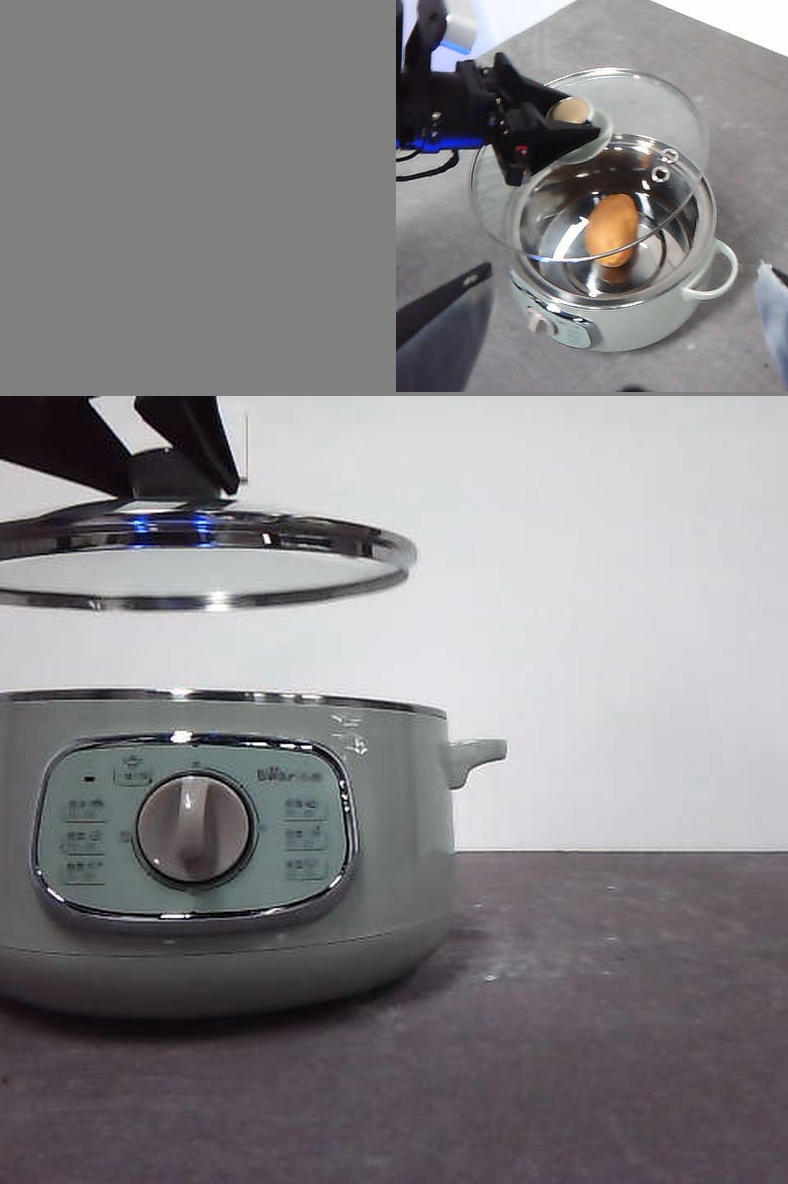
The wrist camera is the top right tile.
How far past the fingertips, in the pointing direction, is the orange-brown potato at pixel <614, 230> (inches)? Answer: 13.7 inches
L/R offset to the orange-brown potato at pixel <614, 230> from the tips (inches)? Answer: left by 0.5 inches
